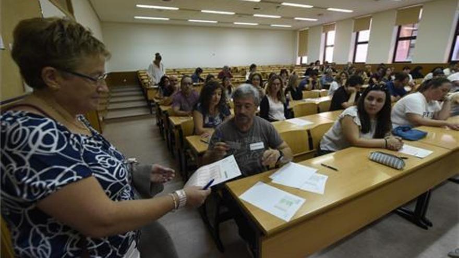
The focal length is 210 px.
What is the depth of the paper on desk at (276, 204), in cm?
121.2
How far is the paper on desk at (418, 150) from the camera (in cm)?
181.6
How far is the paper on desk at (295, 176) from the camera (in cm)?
147.0
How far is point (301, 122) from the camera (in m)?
2.928
